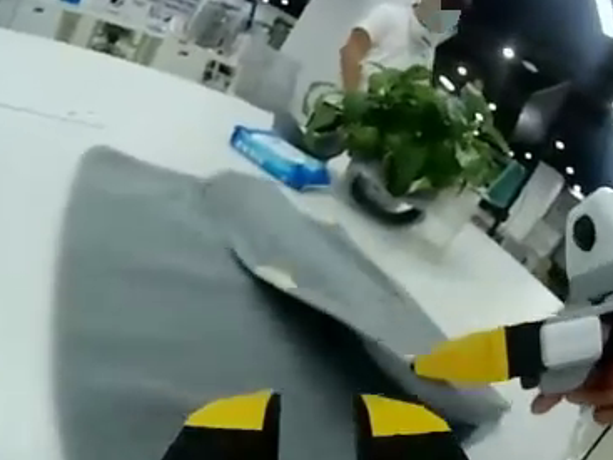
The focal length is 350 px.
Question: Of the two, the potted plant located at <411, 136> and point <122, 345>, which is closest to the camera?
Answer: Point <122, 345>

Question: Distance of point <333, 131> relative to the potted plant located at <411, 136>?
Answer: 6.2 in

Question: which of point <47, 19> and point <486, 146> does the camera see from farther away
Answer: Point <47, 19>

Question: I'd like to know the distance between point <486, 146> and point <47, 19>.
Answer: 103.4 in

